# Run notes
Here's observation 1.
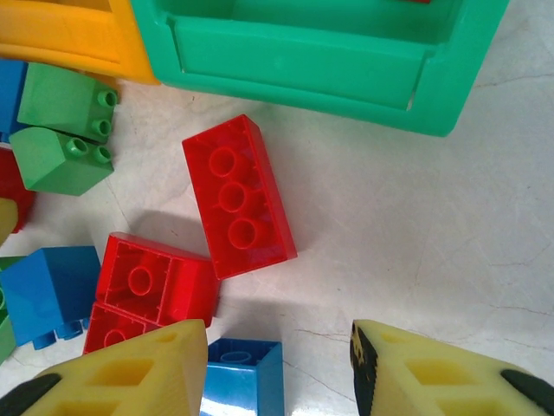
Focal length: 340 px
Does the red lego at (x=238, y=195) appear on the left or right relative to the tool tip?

left

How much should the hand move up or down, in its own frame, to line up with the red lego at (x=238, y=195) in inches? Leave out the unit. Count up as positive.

+0.5

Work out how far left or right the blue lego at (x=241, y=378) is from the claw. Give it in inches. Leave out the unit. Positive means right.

-0.5

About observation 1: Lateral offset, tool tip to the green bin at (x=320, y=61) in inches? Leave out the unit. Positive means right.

+0.6

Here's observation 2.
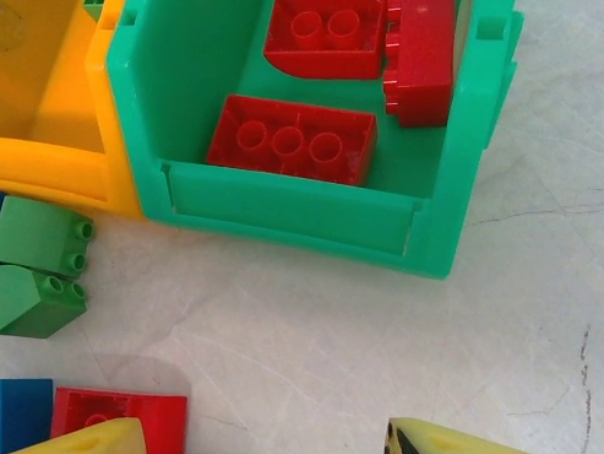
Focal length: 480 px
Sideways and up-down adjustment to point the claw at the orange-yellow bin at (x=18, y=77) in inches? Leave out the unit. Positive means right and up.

(-5.1, +1.9)

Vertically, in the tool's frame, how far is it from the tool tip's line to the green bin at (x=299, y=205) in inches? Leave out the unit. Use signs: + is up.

+0.6

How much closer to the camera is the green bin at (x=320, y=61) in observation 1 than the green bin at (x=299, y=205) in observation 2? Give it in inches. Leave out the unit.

2.1

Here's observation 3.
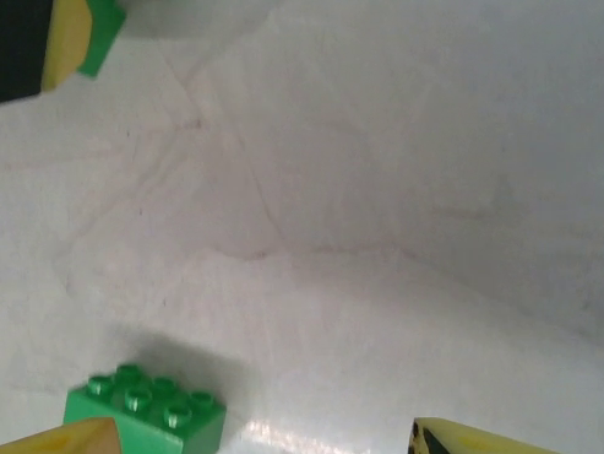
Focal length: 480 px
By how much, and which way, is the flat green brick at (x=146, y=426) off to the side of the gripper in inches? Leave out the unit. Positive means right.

-1.5

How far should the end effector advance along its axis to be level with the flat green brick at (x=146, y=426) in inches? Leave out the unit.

1.9

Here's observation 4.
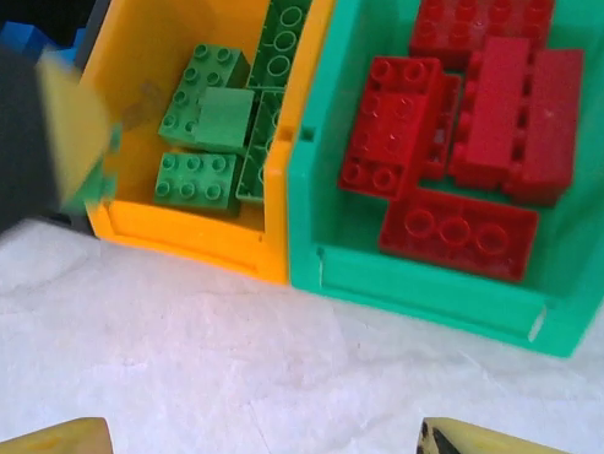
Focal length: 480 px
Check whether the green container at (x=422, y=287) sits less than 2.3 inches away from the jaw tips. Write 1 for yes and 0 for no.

0

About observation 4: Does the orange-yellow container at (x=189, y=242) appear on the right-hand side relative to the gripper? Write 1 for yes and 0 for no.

0

